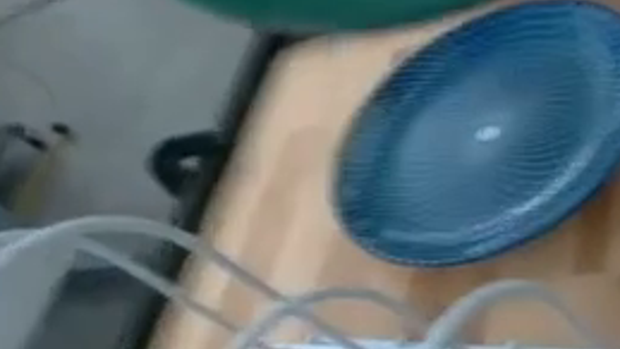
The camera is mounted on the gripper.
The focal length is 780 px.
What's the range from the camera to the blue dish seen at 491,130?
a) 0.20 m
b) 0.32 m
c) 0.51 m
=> c
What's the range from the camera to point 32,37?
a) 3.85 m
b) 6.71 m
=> a
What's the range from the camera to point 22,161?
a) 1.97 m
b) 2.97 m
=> b
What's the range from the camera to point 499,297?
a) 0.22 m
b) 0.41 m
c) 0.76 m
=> b
